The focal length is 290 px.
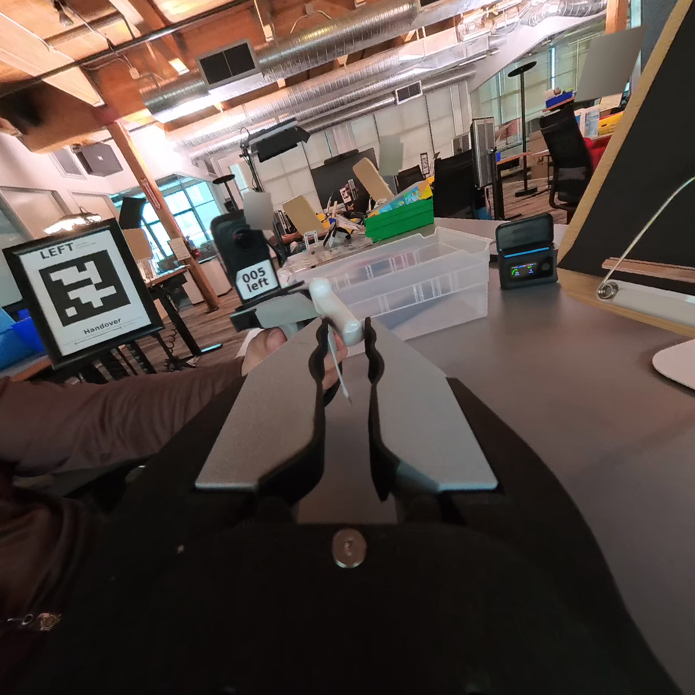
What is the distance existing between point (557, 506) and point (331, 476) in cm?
21.0

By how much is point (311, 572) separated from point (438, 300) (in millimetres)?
374

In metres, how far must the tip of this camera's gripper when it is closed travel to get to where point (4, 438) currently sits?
0.434

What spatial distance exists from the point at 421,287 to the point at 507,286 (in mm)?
169

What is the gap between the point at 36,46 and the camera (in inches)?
121.21

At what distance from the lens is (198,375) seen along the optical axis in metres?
0.365

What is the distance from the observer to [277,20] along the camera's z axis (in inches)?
150.30

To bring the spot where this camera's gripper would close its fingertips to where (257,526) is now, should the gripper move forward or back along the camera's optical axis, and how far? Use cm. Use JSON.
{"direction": "back", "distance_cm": 9.9}

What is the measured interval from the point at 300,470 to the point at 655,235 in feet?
0.845

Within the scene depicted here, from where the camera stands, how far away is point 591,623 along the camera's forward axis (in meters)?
0.045

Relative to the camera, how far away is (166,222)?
4633 mm

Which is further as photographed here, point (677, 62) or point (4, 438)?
point (4, 438)

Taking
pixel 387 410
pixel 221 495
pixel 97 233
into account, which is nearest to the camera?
pixel 221 495

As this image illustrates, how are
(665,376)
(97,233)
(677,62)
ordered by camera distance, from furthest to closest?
(97,233)
(665,376)
(677,62)

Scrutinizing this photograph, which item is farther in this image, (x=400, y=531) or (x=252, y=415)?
(x=252, y=415)

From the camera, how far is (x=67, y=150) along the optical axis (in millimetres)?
4739

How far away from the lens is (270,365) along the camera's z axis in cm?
10.0

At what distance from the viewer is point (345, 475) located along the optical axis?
24.4 centimetres

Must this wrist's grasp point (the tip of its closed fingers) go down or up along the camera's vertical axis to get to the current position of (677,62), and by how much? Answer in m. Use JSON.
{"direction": "up", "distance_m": 0.171}

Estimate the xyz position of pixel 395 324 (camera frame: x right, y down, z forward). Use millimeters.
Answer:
(66, -31, 401)

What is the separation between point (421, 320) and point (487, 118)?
1.756m

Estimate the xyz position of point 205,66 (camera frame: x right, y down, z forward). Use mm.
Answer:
(-1664, -3305, 3425)

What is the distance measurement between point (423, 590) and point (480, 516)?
0.067 ft

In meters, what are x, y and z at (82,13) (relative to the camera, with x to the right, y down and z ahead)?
(-2.768, -3.482, 3.044)

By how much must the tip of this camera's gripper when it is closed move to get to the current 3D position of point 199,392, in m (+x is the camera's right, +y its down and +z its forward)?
(-0.180, 0.069, 0.201)

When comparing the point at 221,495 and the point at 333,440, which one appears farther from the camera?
the point at 333,440

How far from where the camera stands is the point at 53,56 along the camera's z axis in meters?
3.278
